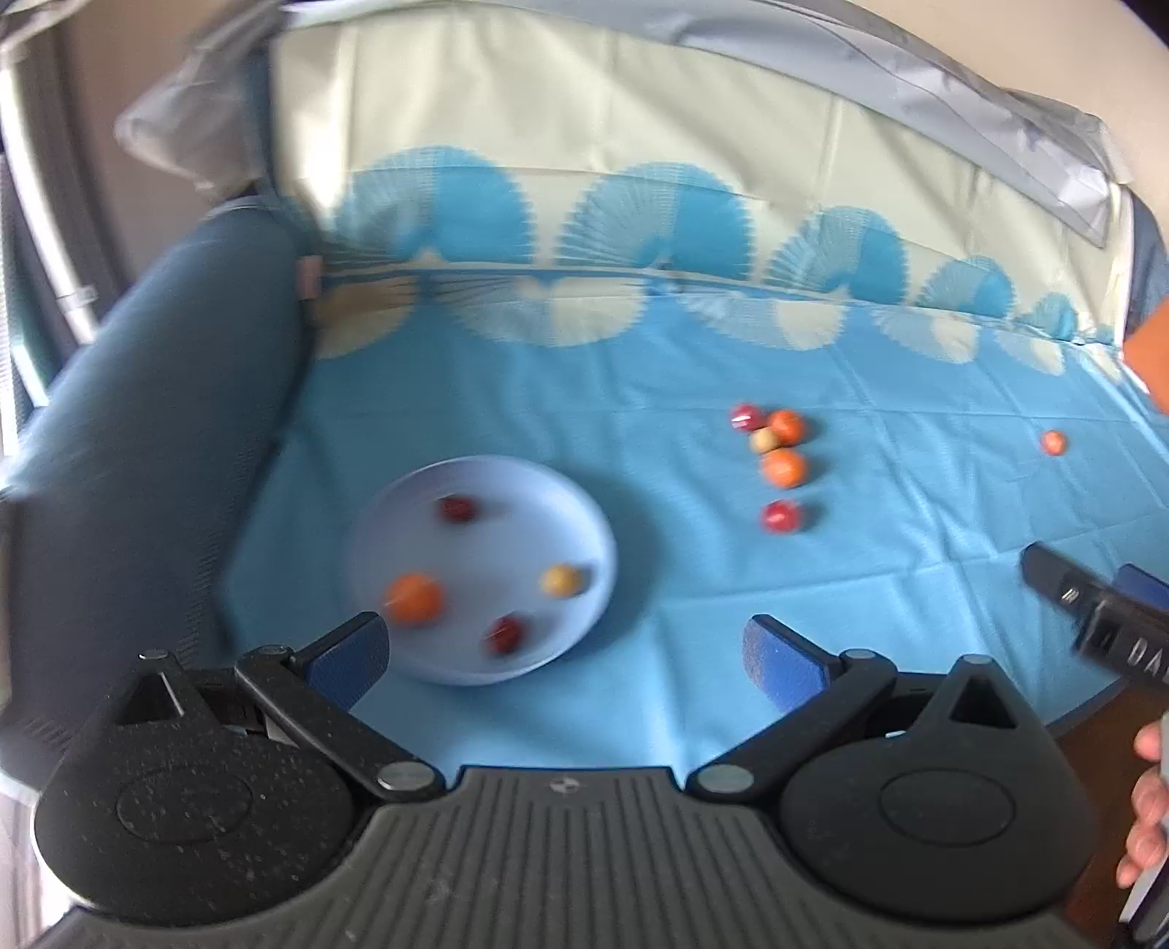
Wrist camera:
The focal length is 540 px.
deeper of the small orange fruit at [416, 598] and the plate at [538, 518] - the plate
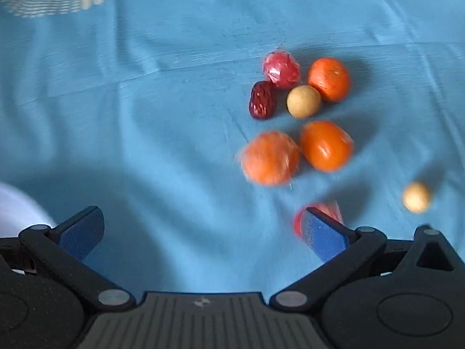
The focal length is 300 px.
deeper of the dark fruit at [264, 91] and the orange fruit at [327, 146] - the dark fruit
